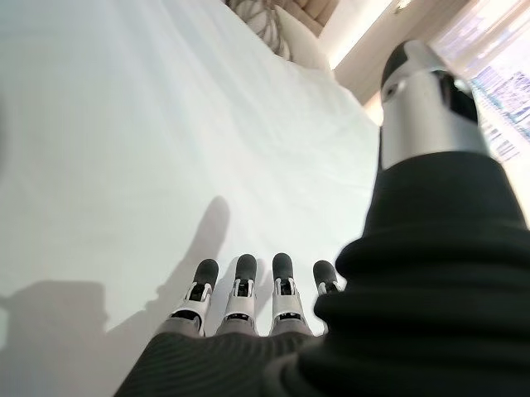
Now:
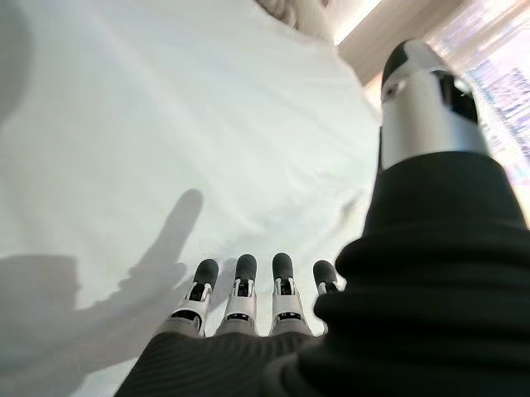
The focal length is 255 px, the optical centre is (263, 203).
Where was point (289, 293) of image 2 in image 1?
on the gripper
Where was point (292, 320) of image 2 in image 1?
on the gripper
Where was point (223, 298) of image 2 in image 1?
hidden
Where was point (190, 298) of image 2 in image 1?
on the gripper
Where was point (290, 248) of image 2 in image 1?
hidden
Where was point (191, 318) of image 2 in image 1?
on the gripper
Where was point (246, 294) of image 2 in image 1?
on the gripper
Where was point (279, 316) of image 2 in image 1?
on the gripper
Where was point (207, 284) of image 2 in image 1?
on the gripper
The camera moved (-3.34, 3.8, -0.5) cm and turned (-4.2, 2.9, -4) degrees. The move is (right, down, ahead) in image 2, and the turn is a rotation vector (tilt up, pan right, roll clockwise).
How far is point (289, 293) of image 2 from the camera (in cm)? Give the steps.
Same point in image 1: it moves with the camera, so can't triangulate
Estimated depth: about 12.6 cm
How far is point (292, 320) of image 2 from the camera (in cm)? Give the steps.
Same point in image 1: it moves with the camera, so can't triangulate
Estimated depth: about 10.6 cm
